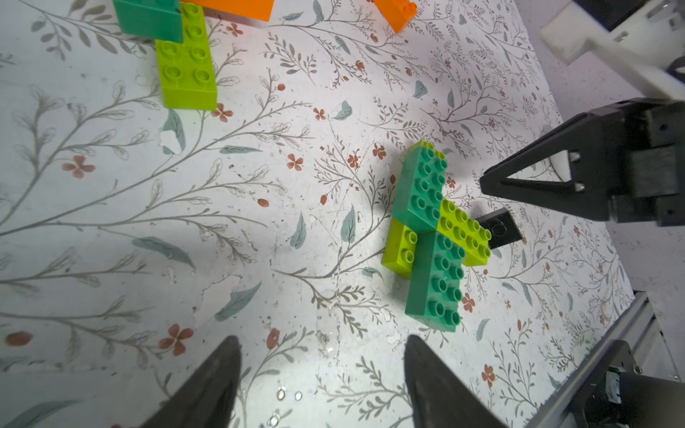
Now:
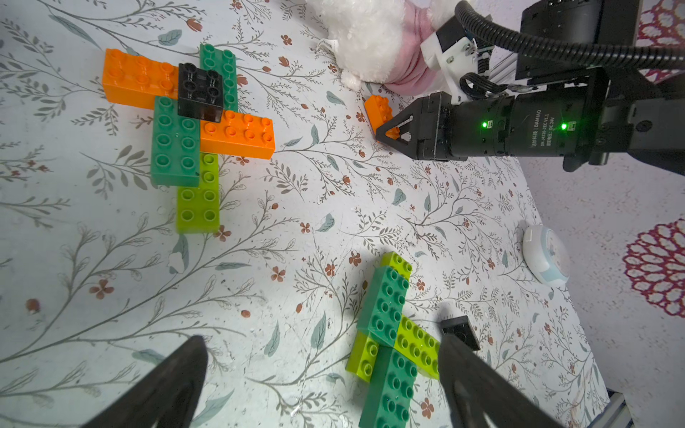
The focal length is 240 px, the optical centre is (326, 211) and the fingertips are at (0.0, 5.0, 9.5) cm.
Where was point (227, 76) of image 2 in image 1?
out of view
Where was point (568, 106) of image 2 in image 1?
out of view
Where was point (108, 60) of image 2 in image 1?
out of view
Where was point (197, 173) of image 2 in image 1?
[178, 13]
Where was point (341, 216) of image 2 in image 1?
[359, 105]
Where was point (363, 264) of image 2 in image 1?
[389, 158]
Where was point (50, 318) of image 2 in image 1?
[15, 197]
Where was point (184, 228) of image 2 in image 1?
[173, 103]
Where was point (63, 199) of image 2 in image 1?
[4, 55]
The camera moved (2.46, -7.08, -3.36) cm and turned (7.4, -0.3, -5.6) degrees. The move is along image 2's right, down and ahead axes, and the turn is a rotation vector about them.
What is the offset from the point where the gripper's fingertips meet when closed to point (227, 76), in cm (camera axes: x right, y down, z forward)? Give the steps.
Same point in image 1: out of view, so can't triangulate
Depth by eye: about 22.8 cm
Right of the camera: about -9.3 cm
Down from the camera: about -12.0 cm
Offset = (right, down, depth) - fingertips = (-9.3, -12.0, 22.8) - (0.0, 5.0, 9.5) = (-9.3, -17.0, 13.3) cm
If I closed now, would that point be between the fingertips? no
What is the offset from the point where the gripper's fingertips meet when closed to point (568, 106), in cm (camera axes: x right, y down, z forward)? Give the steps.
Same point in image 1: out of view, so can't triangulate
Depth by eye: about 20.0 cm
Right of the camera: about 20.3 cm
Down from the camera: about -8.2 cm
Offset = (right, down, depth) - fingertips = (20.3, -8.2, 20.0) - (0.0, 5.0, 9.5) = (20.3, -13.2, 10.5) cm
If I closed now, would that point be between the fingertips? no
